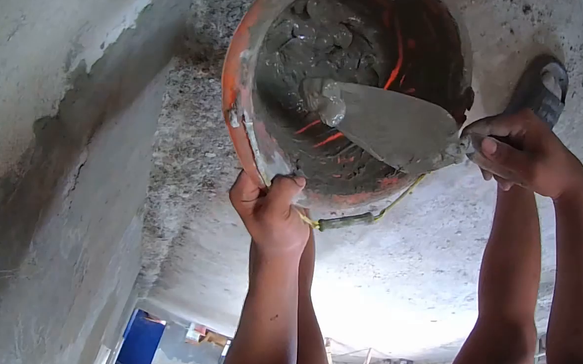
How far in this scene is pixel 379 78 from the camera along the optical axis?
0.437 meters

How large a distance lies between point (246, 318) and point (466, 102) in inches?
14.94

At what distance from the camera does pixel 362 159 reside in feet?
1.349

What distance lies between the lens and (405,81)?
0.399 metres

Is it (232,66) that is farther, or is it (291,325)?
(291,325)

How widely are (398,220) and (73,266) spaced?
96.1 centimetres

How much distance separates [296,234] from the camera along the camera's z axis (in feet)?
1.097

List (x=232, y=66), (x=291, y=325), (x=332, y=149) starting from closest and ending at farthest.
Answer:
1. (x=232, y=66)
2. (x=291, y=325)
3. (x=332, y=149)

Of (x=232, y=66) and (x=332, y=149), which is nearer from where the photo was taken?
(x=232, y=66)

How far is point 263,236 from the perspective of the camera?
322mm

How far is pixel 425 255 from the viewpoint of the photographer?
111.8 cm

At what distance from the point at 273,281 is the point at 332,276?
1228 mm

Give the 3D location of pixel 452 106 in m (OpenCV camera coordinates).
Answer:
(0.203, -0.092, 0.336)

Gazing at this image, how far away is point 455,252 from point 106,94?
1217mm

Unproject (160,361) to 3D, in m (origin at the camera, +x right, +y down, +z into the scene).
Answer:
(-2.119, 3.012, 4.073)

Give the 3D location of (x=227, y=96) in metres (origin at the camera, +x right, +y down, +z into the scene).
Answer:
(-0.057, -0.077, 0.263)

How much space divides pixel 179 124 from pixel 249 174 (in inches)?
22.42

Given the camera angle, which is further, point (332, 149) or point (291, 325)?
point (332, 149)

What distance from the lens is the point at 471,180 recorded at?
2.504 ft

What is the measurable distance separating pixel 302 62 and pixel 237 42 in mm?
205

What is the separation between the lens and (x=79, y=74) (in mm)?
267

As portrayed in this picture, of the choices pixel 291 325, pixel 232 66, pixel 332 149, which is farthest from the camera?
pixel 332 149

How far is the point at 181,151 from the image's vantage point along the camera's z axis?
90.0 centimetres
